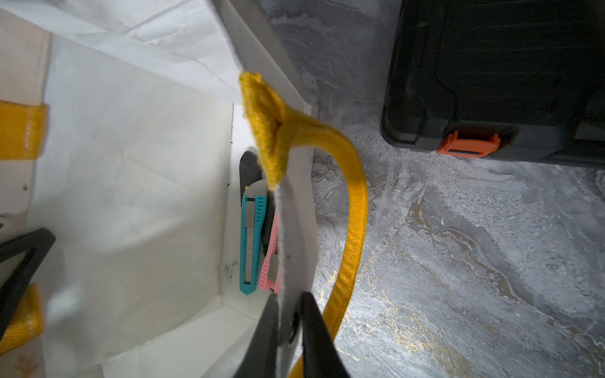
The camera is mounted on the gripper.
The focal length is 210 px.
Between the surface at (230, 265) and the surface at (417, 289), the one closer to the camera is the surface at (417, 289).
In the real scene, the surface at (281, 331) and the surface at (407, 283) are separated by 22.6 cm, point to point.
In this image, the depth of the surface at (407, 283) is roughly 24.8 cm.
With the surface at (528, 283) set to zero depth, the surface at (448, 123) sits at -3.1 cm.
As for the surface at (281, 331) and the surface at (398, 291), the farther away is the surface at (398, 291).
